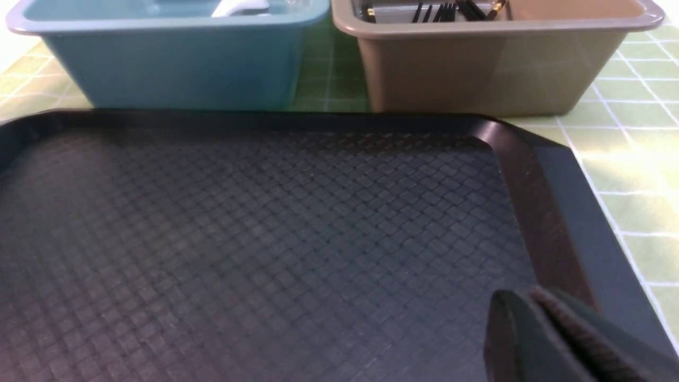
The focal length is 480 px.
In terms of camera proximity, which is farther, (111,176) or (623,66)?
(623,66)

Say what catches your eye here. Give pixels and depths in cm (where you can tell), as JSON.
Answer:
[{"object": "black tray", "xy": [265, 239], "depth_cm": 30.0}, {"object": "chopsticks", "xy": [451, 9]}]

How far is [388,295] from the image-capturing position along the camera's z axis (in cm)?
26.6

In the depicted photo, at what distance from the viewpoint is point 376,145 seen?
1.217ft

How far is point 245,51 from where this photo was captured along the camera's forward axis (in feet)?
1.17

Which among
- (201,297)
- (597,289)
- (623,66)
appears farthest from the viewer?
(623,66)

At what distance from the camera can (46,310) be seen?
10.35 inches

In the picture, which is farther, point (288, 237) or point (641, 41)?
point (641, 41)

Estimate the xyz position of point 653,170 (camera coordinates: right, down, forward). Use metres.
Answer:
(0.221, -0.022, 0.351)

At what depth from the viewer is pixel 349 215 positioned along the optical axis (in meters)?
0.31

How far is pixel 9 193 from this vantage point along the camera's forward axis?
0.34 meters

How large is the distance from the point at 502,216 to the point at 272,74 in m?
0.20

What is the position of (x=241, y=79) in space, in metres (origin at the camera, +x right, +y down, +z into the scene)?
(-0.084, -0.094, 0.378)

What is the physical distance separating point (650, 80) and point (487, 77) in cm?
19.7

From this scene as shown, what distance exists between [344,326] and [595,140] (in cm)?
25.9

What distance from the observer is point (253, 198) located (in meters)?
0.33

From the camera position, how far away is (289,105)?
0.42m

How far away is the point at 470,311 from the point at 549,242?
6.2cm
